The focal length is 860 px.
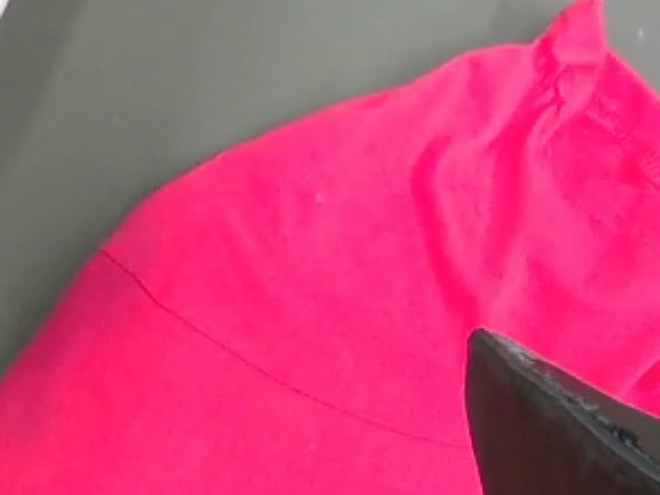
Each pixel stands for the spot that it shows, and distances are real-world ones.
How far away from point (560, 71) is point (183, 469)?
0.19 m

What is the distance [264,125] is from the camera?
0.31 meters

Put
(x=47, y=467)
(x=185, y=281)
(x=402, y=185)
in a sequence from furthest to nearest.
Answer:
(x=402, y=185) → (x=185, y=281) → (x=47, y=467)

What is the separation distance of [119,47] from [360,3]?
9.3cm

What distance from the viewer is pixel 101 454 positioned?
0.878 ft

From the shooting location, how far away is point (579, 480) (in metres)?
0.11

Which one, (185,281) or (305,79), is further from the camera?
(305,79)

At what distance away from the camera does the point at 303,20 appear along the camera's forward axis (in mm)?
321

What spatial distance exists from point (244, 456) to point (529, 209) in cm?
12.9

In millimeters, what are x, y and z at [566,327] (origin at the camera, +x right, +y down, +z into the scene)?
(78, 27, 299)

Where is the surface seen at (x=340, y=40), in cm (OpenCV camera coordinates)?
(0.3, -7.7, 32.3)

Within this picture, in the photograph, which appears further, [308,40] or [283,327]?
[308,40]

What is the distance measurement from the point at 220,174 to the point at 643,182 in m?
0.15

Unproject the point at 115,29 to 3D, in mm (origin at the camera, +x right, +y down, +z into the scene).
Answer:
(-78, -80, 305)

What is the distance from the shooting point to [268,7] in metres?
0.32

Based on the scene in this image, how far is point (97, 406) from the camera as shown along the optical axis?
0.890 ft

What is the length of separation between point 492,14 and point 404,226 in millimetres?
94

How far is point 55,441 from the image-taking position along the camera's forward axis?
26.5cm

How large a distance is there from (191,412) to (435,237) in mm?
105

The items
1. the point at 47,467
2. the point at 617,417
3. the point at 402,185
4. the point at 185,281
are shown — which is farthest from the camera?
the point at 402,185

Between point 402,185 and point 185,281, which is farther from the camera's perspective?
point 402,185

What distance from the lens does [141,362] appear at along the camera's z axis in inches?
10.96

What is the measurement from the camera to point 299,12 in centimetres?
32.2
